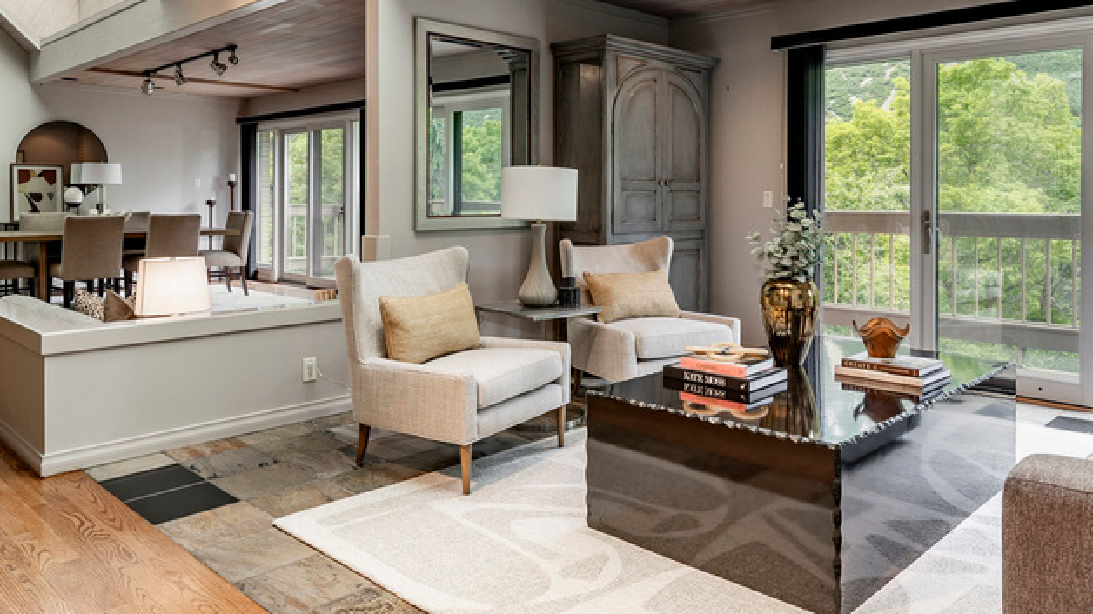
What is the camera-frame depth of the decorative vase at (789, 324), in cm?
299.2
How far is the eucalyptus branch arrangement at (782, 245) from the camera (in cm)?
298.6
